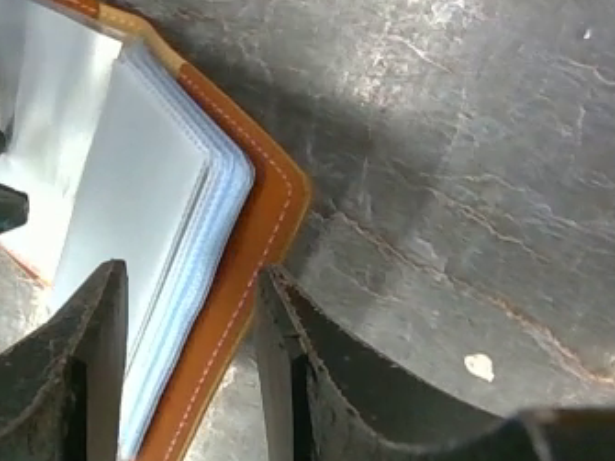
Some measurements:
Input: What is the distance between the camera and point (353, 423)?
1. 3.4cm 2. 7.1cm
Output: 2.
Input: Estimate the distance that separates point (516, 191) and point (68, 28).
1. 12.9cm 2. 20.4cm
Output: 1.
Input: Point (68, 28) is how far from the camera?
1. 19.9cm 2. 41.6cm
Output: 1.
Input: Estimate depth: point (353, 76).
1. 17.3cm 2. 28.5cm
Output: 1.
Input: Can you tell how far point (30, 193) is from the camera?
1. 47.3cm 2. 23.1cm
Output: 2.
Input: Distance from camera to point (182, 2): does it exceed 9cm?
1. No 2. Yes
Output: 2.
